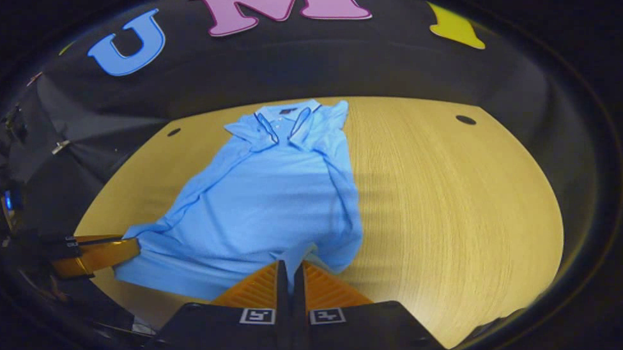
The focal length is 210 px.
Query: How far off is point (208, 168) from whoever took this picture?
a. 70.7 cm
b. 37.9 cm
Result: b. 37.9 cm
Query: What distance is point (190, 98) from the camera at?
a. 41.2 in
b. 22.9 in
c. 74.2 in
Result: b. 22.9 in
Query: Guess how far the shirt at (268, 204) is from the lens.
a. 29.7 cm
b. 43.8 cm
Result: a. 29.7 cm
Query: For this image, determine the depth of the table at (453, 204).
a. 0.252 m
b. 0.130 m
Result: a. 0.252 m
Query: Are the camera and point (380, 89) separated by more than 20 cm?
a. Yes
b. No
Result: a. Yes
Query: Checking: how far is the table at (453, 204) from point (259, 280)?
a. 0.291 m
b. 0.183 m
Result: a. 0.291 m
